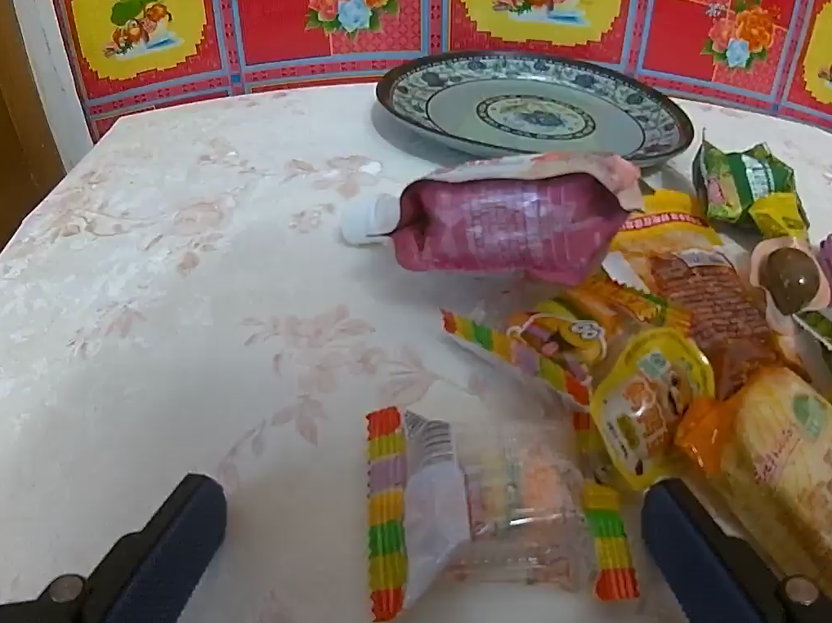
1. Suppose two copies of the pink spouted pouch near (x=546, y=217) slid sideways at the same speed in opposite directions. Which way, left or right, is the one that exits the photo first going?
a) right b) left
a
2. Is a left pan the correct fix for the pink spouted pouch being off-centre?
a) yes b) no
b
